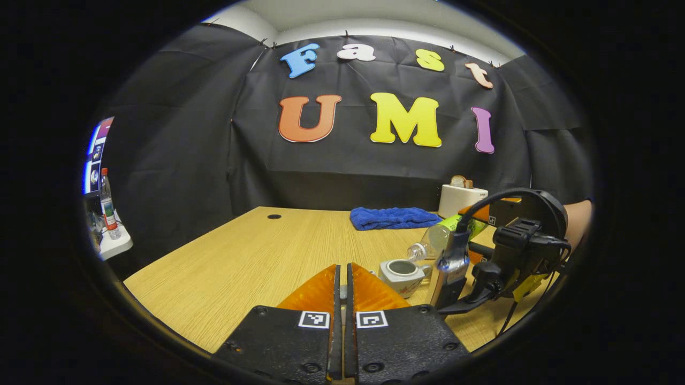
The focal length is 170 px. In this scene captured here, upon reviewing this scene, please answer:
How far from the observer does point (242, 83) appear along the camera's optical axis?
2.046 feet

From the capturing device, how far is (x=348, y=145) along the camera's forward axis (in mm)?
699

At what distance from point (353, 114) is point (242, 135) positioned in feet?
1.770

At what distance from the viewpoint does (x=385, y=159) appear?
69.0 centimetres

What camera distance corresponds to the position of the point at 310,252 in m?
0.360

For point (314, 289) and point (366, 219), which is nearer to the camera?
point (314, 289)

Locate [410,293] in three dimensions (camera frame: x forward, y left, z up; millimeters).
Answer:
(202, -103, -164)

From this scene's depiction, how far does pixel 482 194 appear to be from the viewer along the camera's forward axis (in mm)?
447

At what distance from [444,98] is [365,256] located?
0.906 m

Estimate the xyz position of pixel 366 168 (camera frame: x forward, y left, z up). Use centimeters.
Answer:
(69.8, -10.6, 13.2)

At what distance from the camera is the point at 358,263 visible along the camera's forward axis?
1.057 ft

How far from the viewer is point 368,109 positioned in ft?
2.228

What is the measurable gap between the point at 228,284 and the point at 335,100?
0.855 m

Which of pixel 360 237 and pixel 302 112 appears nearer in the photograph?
pixel 360 237

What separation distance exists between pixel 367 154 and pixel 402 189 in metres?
0.224

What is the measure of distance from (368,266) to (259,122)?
31.96 inches

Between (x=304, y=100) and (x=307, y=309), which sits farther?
(x=304, y=100)

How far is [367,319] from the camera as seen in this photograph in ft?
0.200

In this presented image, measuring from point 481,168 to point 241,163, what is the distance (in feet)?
3.936

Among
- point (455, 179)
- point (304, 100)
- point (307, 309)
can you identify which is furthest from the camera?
point (304, 100)

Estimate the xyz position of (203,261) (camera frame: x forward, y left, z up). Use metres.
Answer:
(0.243, 0.285, -0.153)

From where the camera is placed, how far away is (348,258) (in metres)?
0.344

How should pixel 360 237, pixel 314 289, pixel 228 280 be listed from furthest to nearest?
1. pixel 360 237
2. pixel 228 280
3. pixel 314 289
